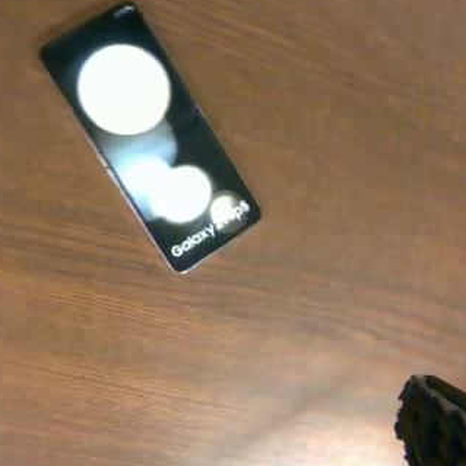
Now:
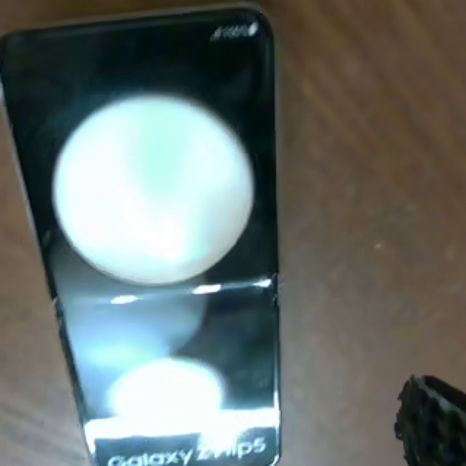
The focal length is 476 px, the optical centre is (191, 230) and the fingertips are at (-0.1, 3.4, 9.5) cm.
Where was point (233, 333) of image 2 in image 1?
[195, 144]
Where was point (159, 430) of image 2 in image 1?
[187, 213]
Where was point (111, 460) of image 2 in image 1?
[173, 249]
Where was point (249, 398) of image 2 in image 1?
[223, 179]
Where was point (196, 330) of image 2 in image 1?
[176, 148]
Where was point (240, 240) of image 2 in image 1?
[174, 98]
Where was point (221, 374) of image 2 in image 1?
[201, 169]
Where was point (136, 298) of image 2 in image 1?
[140, 140]
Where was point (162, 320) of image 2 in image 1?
[157, 148]
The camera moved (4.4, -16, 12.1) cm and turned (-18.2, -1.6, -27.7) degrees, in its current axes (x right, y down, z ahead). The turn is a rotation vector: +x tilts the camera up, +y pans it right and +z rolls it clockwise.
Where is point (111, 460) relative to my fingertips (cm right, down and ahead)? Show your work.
Match in image 1: (173, 249)
Lens distortion: small
Without the rotation = (173, 249) rotated by (18.2, 1.6, 27.7) degrees = (216, 92)
Parallax in y = 92 − 460 = -368 px
Pixels from centre = 92 − 230 = -138 px
Depth = (focal length × move down − pixels from centre × move ahead) / parallax = (476 × (-16) − (-138) × 12.1) / (-368) = (-7616 − (-1669.8)) / (-368) = -5946.2 / (-368) = 16.2 cm
Right of the camera = (x − centre x) × depth / focal length = (111 − 191) × 16.2 / 476 = -2.7 cm
Down from the camera = (y − centre y) × depth / focal length = (460 − 230) × 16.2 / 476 = 7.8 cm
From the fingertips = (right, down, depth) − fingertips = (-2.7, 7.8, 16.2) − (-0.1, 3.4, 9.5) = (-2.6, 4.4, 6.7) cm
If I closed now, would that point be between the fingertips? no
